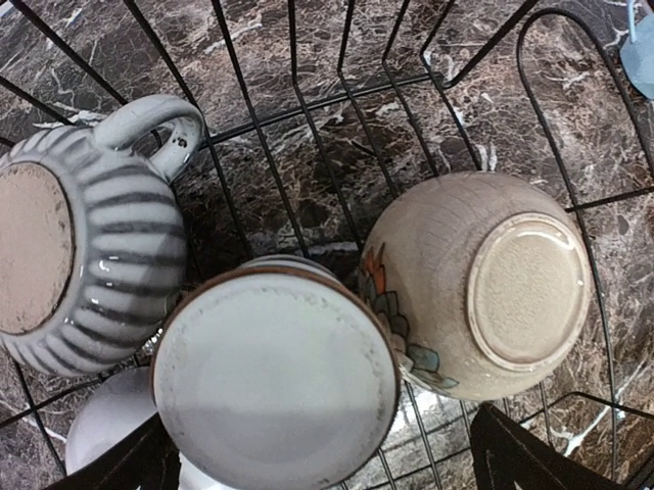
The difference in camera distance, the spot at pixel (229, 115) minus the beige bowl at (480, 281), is 8.6 cm.
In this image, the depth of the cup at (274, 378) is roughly 8.2 cm.
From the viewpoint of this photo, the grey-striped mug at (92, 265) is 9.0 cm away.
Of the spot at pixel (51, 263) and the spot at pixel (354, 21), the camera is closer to the spot at pixel (51, 263).
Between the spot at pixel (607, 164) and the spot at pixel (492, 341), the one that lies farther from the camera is the spot at pixel (607, 164).
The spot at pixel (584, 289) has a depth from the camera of 11.0 cm.
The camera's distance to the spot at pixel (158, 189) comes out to 11.8 cm.
